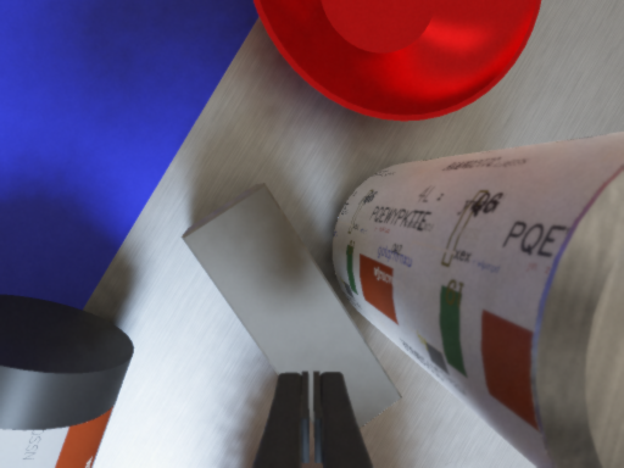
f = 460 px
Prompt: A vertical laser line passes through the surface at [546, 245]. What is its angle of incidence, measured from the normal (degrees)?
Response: 90

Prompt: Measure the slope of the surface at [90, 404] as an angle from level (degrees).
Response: 55

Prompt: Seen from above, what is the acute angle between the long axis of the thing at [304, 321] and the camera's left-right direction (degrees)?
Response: 57

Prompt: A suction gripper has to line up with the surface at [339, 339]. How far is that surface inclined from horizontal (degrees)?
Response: 0

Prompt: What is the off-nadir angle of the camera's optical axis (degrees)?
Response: 13

